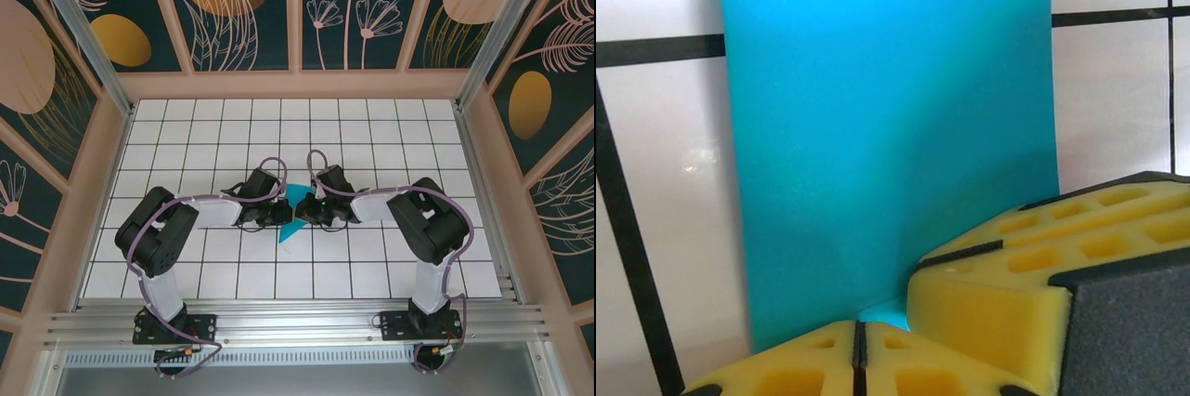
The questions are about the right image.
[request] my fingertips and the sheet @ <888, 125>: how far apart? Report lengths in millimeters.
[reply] 49 mm
